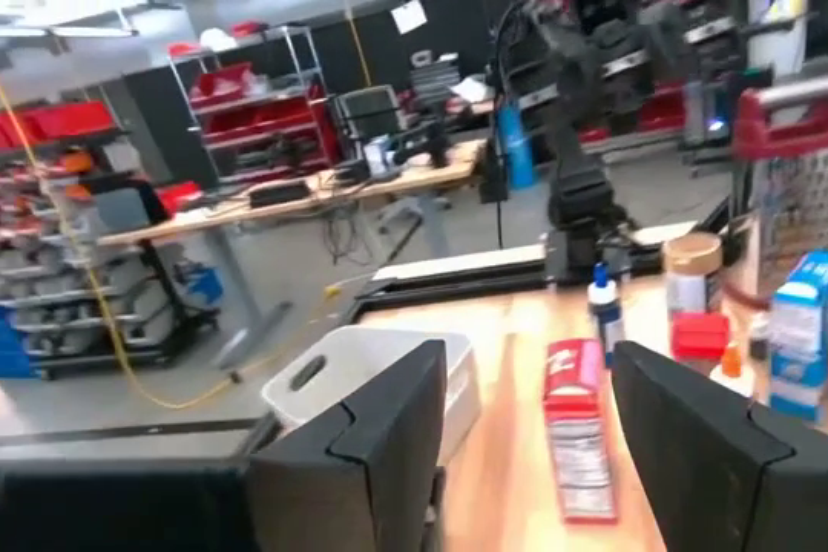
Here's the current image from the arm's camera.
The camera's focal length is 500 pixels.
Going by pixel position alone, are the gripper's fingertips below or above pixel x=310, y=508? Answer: above
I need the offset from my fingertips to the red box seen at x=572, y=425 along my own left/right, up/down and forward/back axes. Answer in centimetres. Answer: right by 4.7 cm; down by 15.1 cm; forward by 18.5 cm
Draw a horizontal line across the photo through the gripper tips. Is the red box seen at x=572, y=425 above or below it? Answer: below
